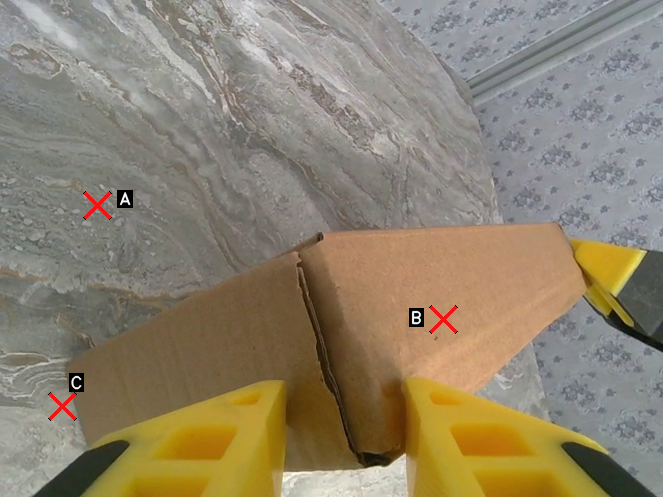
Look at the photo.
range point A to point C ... 9.9 centimeters
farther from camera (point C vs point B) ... Point C
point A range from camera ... 21.2 centimeters
